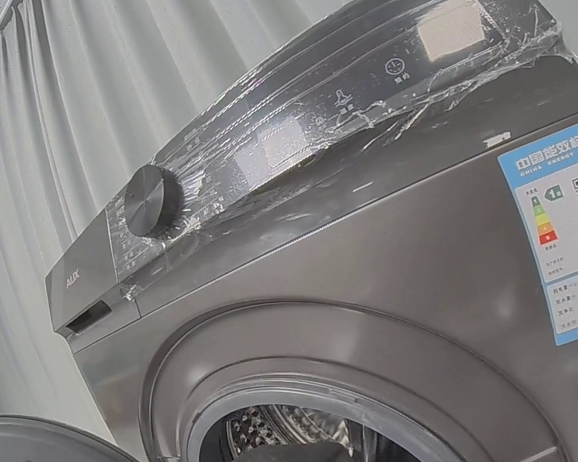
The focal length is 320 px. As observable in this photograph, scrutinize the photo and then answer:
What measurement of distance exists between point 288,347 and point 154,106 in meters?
0.921

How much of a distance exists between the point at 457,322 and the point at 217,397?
0.210m

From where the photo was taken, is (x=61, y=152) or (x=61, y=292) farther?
(x=61, y=152)

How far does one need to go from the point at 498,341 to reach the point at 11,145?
6.693ft

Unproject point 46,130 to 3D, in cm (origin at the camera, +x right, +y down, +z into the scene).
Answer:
(-98.9, -46.7, 111.0)

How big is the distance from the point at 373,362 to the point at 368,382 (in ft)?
0.056

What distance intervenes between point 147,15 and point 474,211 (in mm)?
1187

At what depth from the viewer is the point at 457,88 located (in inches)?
6.02

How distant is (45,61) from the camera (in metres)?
1.167

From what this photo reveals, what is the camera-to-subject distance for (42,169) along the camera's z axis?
1177 millimetres

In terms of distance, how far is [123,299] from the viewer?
285 millimetres

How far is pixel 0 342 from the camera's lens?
65.71 inches

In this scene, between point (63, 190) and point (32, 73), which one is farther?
point (32, 73)

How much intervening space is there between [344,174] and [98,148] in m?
1.088

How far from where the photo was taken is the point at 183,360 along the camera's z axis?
0.906 feet

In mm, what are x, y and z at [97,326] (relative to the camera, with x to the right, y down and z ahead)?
(-224, 104, 319)

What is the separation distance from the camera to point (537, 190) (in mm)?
146

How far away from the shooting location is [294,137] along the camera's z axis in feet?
0.637

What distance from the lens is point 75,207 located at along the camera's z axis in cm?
105.3

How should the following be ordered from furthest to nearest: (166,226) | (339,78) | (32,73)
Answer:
(32,73) > (166,226) > (339,78)

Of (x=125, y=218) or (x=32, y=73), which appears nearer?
(x=125, y=218)

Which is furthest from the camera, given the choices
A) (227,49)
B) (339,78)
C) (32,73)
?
(32,73)

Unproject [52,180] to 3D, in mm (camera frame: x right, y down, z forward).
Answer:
(-982, -253, 1150)
